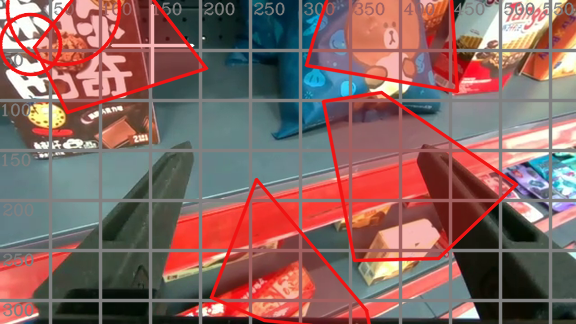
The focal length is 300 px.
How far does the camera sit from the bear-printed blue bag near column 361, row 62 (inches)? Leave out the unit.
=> 10.3
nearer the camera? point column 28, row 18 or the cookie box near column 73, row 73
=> point column 28, row 18
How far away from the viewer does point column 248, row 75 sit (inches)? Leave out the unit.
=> 15.0
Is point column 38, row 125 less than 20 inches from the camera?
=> yes
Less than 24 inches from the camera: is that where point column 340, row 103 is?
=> yes
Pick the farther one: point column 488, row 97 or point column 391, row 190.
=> point column 488, row 97
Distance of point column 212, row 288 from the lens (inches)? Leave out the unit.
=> 23.5
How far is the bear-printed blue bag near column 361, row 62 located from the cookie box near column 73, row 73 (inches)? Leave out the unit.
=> 8.7
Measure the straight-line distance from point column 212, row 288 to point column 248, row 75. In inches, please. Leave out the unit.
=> 17.4
